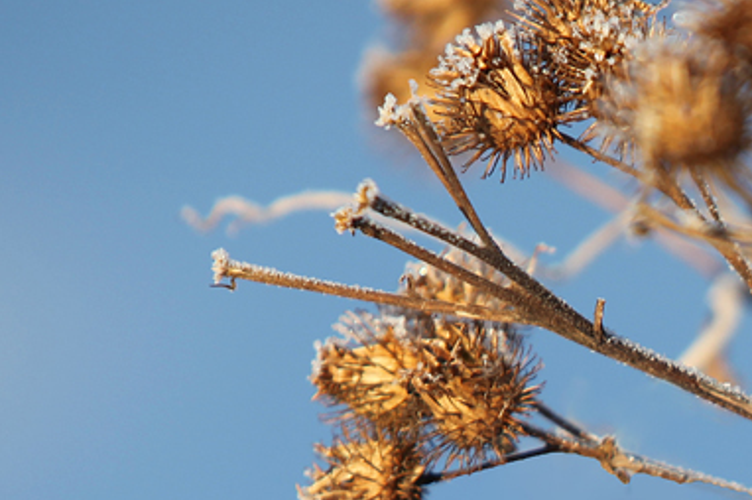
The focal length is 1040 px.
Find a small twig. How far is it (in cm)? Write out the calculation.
Position in the image: (349, 292)
Endpoints: (211, 268), (518, 319)
Size in pixels = sqrt((518 - 211)^2 + (319 - 268)^2) = 311 px
Actual size ≈ 4.5 cm
Distance = focal length * actual size / size in pixels = 1040 * 4.5 / 311 = 15.0 cm
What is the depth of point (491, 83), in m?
0.153
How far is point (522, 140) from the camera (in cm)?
15.4
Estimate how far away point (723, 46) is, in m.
0.132
